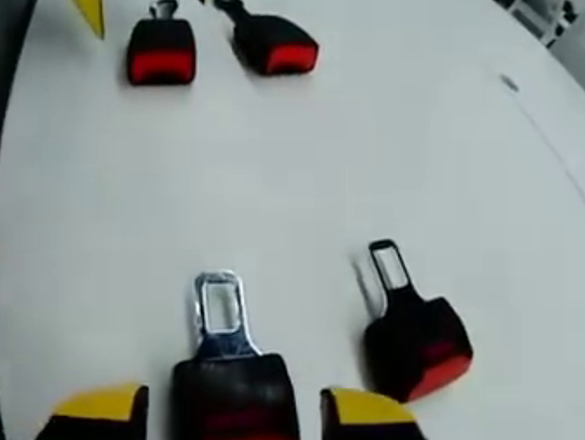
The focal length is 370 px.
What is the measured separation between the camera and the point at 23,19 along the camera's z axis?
268 mm

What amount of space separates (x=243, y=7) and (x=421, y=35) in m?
0.256

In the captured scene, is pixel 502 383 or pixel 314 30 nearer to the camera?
pixel 502 383

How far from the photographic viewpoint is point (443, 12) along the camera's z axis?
562 mm

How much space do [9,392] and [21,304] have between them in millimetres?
45

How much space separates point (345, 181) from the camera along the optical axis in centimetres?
23.7

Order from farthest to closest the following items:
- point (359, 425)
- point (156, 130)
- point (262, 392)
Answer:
point (156, 130), point (262, 392), point (359, 425)

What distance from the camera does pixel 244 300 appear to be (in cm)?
17.4

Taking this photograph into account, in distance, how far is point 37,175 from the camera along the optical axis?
0.175 m

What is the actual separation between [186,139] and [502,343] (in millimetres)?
248

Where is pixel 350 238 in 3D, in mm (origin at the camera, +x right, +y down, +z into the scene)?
(34, 10, 213)

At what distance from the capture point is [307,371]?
0.164 meters

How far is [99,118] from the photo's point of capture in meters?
0.210

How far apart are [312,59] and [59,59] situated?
8.17 inches

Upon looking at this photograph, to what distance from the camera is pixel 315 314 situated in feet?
0.595

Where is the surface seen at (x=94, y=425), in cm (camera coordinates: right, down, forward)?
(-4.6, 5.0, 6.9)

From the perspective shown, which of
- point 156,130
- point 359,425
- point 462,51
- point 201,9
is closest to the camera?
point 359,425

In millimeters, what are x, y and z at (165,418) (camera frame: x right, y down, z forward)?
(-51, 85, 133)

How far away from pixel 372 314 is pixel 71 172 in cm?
18.8

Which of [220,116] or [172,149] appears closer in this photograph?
[172,149]

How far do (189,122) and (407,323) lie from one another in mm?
178

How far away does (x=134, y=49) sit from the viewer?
0.211m
